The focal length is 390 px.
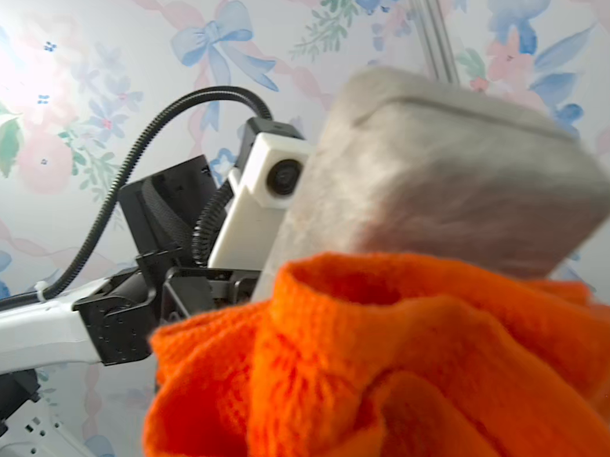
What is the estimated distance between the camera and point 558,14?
57.2 cm

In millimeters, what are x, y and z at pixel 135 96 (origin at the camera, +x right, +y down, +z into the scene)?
(-284, -204, 645)

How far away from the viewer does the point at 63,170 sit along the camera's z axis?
62.8cm

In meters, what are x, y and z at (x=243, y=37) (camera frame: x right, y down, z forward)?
(-0.111, -0.312, 0.692)

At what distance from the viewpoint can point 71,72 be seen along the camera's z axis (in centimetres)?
61.1

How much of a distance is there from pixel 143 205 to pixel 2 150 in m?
0.50

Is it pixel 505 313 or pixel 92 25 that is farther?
pixel 92 25

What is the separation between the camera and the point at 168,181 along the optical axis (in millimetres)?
278

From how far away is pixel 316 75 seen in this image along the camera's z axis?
749 mm

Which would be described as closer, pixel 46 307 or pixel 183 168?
pixel 183 168

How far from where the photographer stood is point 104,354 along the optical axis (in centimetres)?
30.4

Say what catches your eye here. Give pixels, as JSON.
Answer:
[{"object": "bunched orange cloth", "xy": [417, 408]}]

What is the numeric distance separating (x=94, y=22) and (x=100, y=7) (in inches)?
0.91

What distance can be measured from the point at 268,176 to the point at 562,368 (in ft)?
0.48

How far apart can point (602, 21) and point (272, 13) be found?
486 mm

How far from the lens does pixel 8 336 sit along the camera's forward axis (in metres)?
0.32

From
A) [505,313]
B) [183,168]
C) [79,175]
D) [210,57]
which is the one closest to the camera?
[505,313]

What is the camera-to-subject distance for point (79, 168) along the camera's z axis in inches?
24.98
